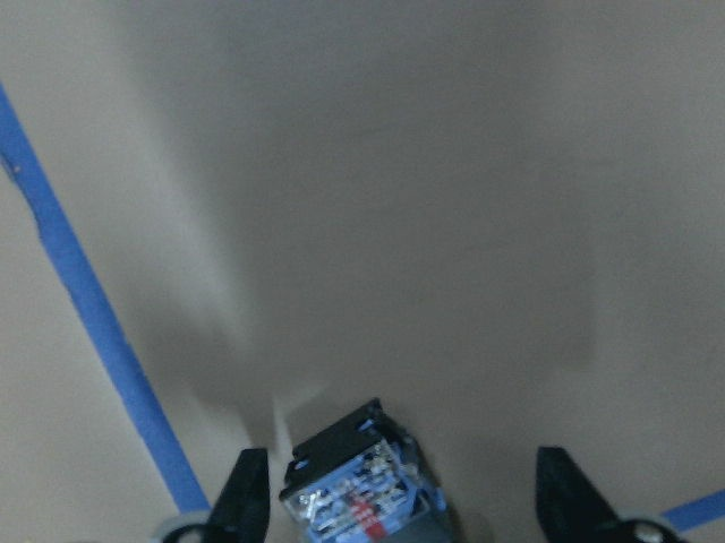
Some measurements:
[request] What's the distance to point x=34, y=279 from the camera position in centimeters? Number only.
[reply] 15.5
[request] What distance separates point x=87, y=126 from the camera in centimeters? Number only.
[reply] 14.8
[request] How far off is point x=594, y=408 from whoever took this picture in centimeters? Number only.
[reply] 16.8
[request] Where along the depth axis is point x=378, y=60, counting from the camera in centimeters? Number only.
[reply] 14.7
